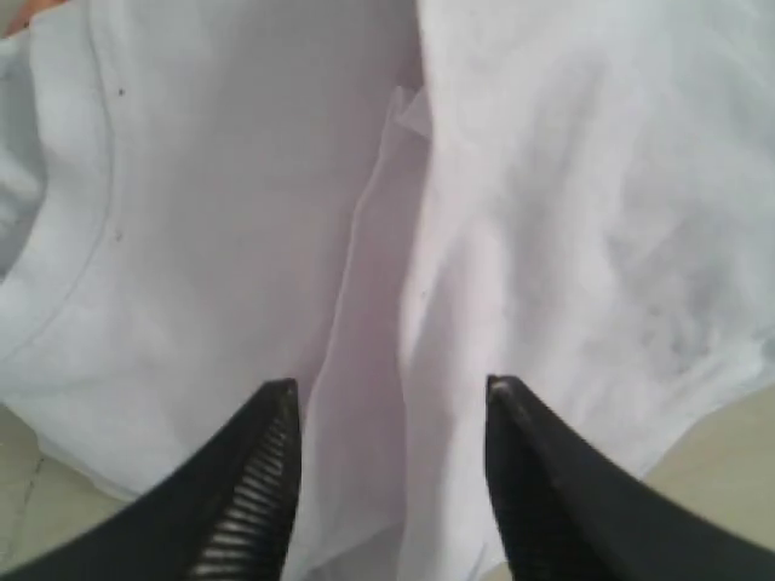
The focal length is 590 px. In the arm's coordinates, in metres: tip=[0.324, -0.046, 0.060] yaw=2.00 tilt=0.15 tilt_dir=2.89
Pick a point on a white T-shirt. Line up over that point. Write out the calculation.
White T-shirt: pixel (259, 217)
Where the gripper would land: (368, 307)
Error right in the image ≈ -0.033 m
Error up in the image ≈ 0.028 m
Image right, in the arm's axes = (cos(yaw), sin(yaw)) = (cos(2.00), sin(2.00)) = (-0.416, 0.909)
Image up, in the arm's axes = (-sin(yaw), cos(yaw)) = (-0.909, -0.416)
Move = error right · image right + error up · image up = -0.033 · (-0.416, 0.909) + 0.028 · (-0.909, -0.416) = (-0.012, -0.042) m
Goal = tip + move = (0.324, -0.046) + (-0.012, -0.042) = (0.312, -0.088) m
Length of the move = √((-0.012)² + (-0.042)²) = 0.044 m
Lined up to begin with (within 0.02 m)? 0.044 ≥ 0.02, so no
